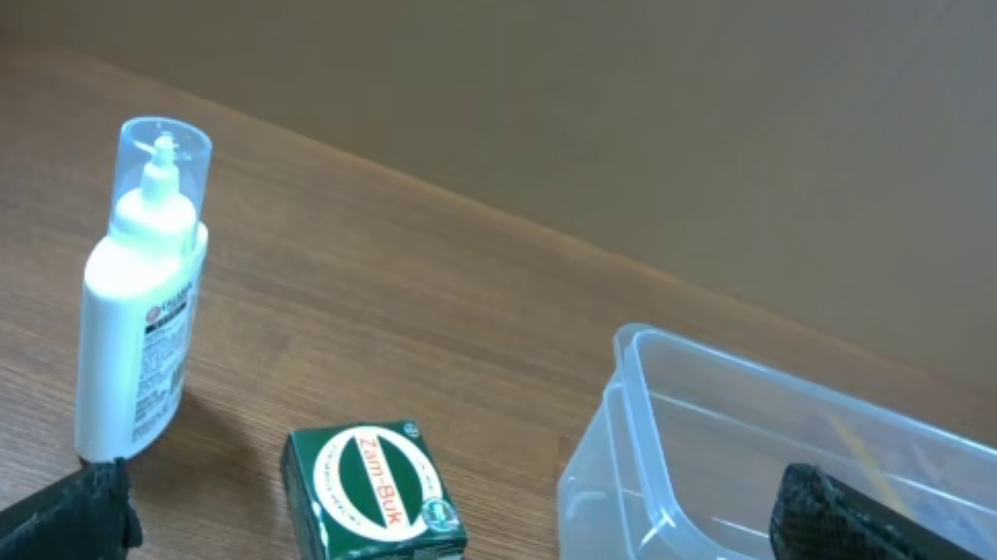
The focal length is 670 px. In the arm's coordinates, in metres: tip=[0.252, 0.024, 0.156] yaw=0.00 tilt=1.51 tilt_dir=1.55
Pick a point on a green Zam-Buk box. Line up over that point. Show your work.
Green Zam-Buk box: at (380, 530)
Spot straight below the gripper: below the image
Offset right in the image ≈ 0.021 m
Offset up in the image ≈ 0.106 m
Image right, in the arm's axes = (cos(yaw), sin(yaw)) = (cos(0.00), sin(0.00)) = (1.000, 0.000)
Image up, in the arm's axes = (-sin(yaw), cos(yaw)) = (0.000, 1.000)
Move = offset right × image right + offset up × image up = 0.021 × (1.000, 0.000) + 0.106 × (0.000, 1.000) = (0.021, 0.106) m
New position = tip + move = (0.252, 0.024) + (0.021, 0.106) = (0.273, 0.130) m
Length of the move = √(0.021² + 0.106²) = 0.108 m
Already lined up (within 0.02 m)? 0.108 ≥ 0.02, so no
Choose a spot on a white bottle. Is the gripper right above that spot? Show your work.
White bottle: at (147, 260)
Spot straight below the gripper: below the image
Offset right in the image ≈ -0.087 m
Offset up in the image ≈ 0.132 m
Image right, in the arm's axes = (cos(yaw), sin(yaw)) = (cos(0.00), sin(0.00)) = (1.000, 0.000)
Image up, in the arm's axes = (-sin(yaw), cos(yaw)) = (0.000, 1.000)
Move = offset right × image right + offset up × image up = -0.087 × (1.000, 0.000) + 0.132 × (0.000, 1.000) = (-0.087, 0.132) m
New position = tip + move = (0.252, 0.024) + (-0.087, 0.132) = (0.165, 0.156) m
Length of the move = √((-0.087)² + 0.132²) = 0.158 m
Lined up (within 0.02 m)? 0.158 ≥ 0.02, so no
